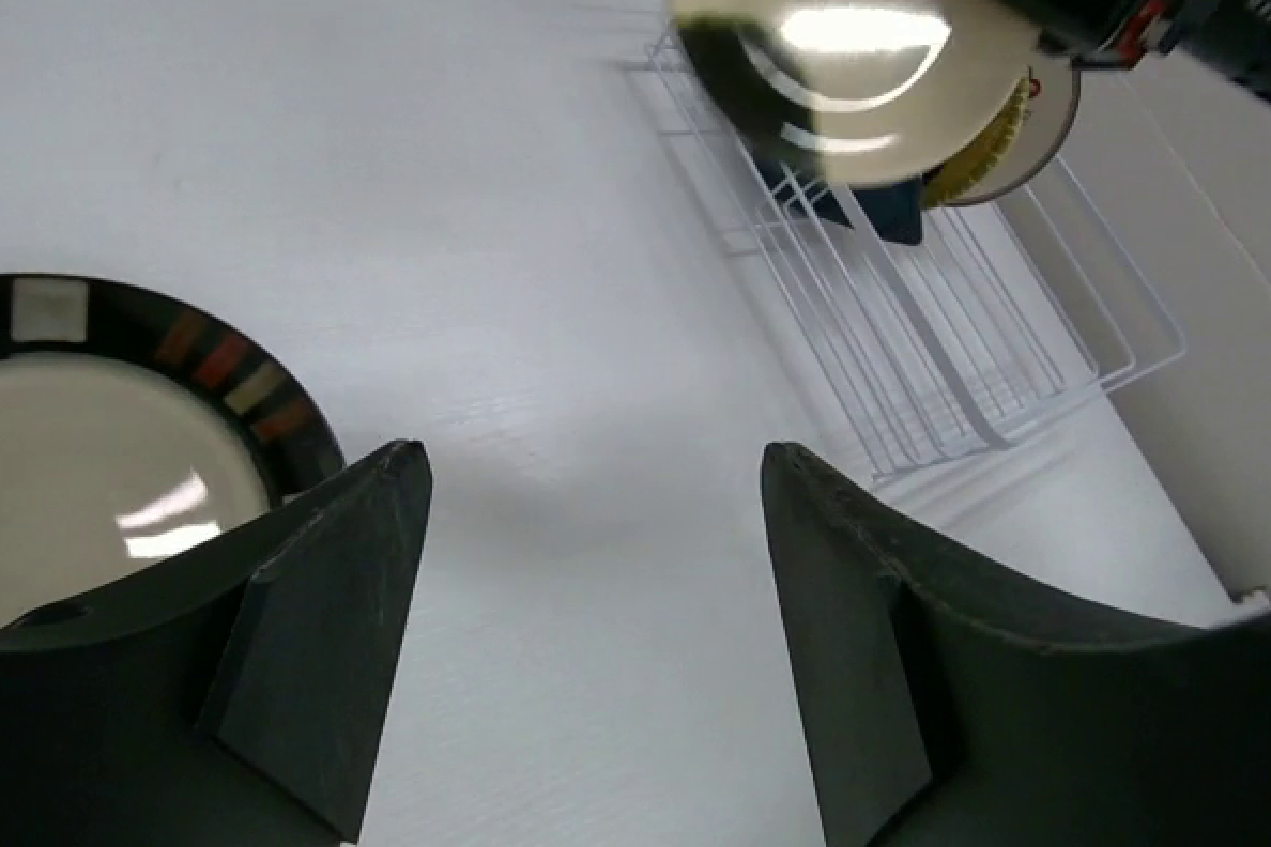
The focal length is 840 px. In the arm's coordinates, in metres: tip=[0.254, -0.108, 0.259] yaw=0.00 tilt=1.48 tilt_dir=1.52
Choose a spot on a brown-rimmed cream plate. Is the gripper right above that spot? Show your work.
Brown-rimmed cream plate: pixel (859, 65)
Going straight down, the gripper lands at: (312, 708)
Error right in the picture ~ 0.108 m
Error up in the picture ~ 0.185 m
Picture right, in the arm's axes = (cos(yaw), sin(yaw)) = (cos(0.00), sin(0.00)) = (1.000, 0.000)
Picture up, in the arm's axes = (-sin(yaw), cos(yaw)) = (0.000, 1.000)
Move = error right * picture right + error up * picture up = 0.108 * (1.000, 0.000) + 0.185 * (0.000, 1.000) = (0.108, 0.185) m
Target = tip + move = (0.254, -0.108) + (0.108, 0.185) = (0.362, 0.077) m
Length of the move = sqrt(0.108**2 + 0.185**2) = 0.214 m
Lined up (within 0.02 m)? 0.214 >= 0.02, so no
